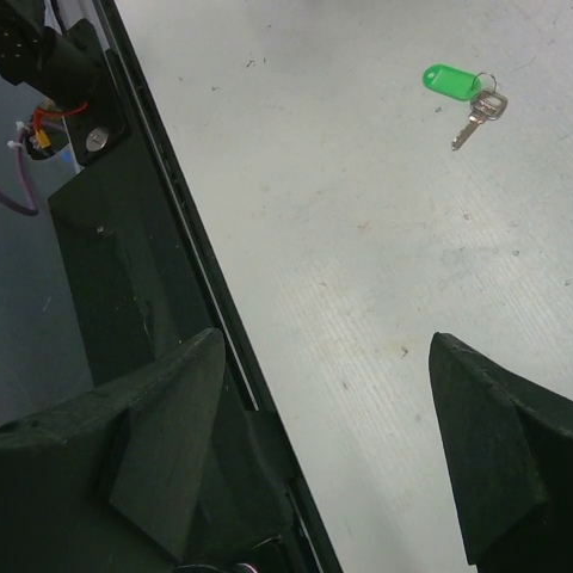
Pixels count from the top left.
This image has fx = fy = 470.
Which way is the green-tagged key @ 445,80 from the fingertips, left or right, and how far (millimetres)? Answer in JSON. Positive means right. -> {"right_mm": 90}
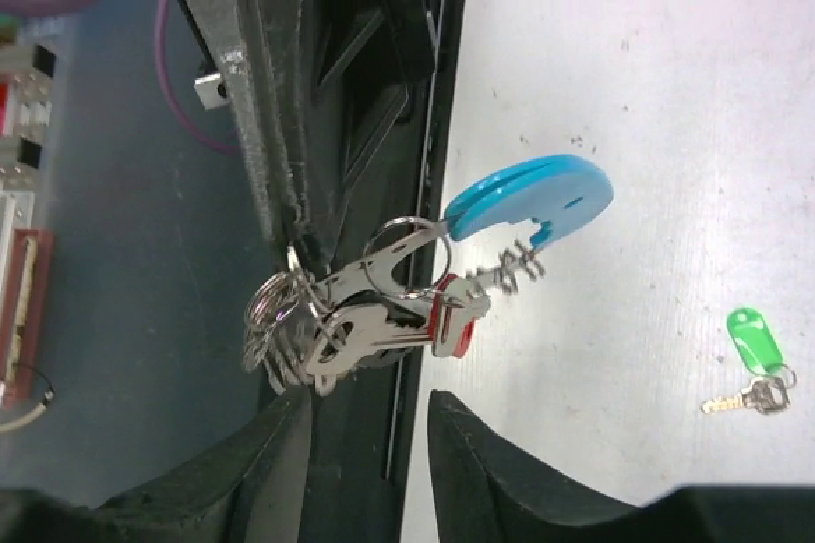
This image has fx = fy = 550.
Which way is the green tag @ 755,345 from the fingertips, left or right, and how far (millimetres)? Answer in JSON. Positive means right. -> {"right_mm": 266}
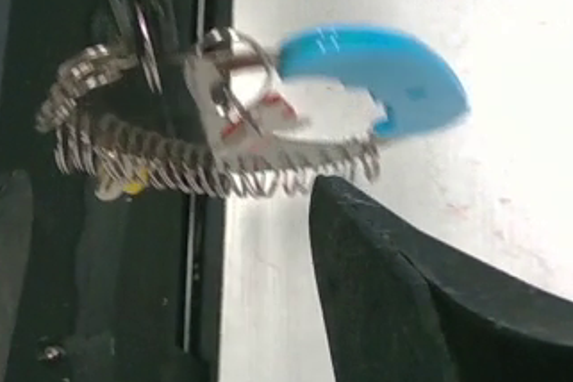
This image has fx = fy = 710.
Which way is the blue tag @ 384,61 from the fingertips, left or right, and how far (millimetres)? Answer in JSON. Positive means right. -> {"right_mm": 54}
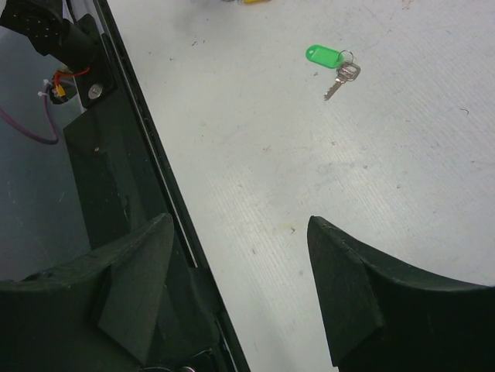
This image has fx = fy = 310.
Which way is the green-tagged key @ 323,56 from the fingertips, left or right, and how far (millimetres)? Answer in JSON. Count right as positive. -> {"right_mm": 98}
